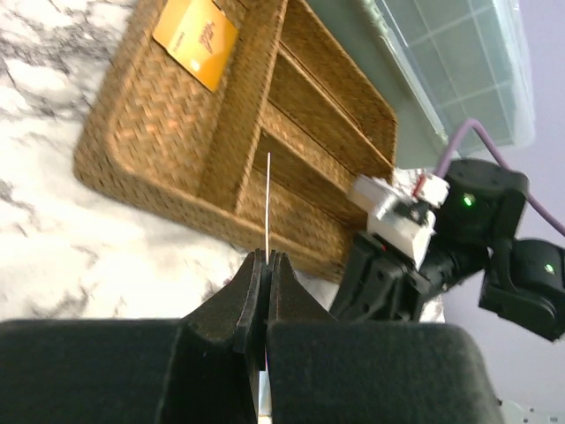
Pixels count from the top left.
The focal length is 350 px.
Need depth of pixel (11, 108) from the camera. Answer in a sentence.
Seen from the camera, pixel (11, 108) lies at a depth of 20.8cm.
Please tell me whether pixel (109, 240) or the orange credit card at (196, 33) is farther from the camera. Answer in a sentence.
Comparing the orange credit card at (196, 33) and pixel (109, 240), the more distant object is the orange credit card at (196, 33).
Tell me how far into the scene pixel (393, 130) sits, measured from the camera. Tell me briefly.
The estimated depth of pixel (393, 130) from the camera is 49.6cm.
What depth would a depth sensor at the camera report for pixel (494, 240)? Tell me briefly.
Pixel (494, 240) sits 30.3cm from the camera.
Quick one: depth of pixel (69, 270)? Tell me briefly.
The z-distance from the camera to pixel (69, 270) is 22.2cm.
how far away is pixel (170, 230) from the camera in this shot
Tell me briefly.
The distance from the camera to pixel (170, 230) is 28.0cm.
